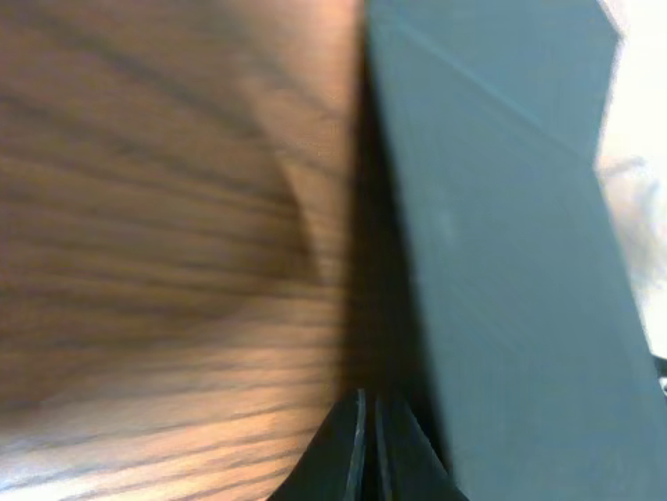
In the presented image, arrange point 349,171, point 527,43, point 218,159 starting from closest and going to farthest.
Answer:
point 218,159 → point 349,171 → point 527,43

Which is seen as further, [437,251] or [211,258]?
[437,251]

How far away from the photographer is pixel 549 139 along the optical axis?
203 mm

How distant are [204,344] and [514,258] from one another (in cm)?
11.8

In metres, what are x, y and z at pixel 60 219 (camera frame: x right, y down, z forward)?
(-0.048, -0.006, 0.083)

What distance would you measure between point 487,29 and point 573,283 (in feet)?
0.370

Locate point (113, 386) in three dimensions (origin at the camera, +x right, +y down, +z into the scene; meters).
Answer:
(-0.044, 0.027, 0.094)

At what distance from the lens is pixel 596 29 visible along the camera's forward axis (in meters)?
0.229

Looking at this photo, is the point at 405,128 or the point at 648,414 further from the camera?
the point at 648,414

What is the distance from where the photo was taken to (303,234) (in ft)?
0.396

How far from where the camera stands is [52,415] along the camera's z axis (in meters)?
0.087

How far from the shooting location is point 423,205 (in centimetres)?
14.1

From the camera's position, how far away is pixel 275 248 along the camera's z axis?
0.379 ft

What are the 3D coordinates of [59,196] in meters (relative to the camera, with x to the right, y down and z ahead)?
(-0.048, -0.009, 0.082)

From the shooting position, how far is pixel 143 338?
0.317 feet

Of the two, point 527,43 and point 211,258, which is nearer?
point 211,258

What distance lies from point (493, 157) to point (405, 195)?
0.054 metres

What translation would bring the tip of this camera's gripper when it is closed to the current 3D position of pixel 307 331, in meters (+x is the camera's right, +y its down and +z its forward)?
(-0.014, -0.011, 0.033)

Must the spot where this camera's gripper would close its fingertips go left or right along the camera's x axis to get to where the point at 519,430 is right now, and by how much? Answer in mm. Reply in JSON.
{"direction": "right", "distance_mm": 54}

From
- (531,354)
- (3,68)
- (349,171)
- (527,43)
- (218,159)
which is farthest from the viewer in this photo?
(527,43)

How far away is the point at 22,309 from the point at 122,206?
24 mm

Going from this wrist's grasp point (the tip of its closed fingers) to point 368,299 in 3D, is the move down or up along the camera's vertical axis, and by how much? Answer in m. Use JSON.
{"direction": "up", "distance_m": 0.018}

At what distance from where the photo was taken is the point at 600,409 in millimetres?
176

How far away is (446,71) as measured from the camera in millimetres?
148

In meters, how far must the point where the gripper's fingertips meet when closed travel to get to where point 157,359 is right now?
0.045

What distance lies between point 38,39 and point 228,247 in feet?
0.167

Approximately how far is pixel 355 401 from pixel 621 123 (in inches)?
11.77
